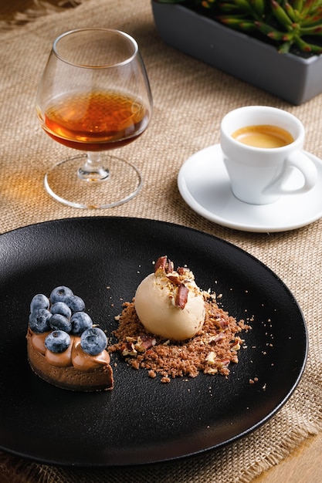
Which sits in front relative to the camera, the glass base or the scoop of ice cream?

scoop of ice cream

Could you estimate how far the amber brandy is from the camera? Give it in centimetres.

79.8

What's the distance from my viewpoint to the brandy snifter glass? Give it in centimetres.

80.3

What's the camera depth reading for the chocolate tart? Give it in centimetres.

63.6

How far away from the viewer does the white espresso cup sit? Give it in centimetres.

77.3

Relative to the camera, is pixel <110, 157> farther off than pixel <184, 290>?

yes

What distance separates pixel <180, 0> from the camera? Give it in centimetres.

96.0

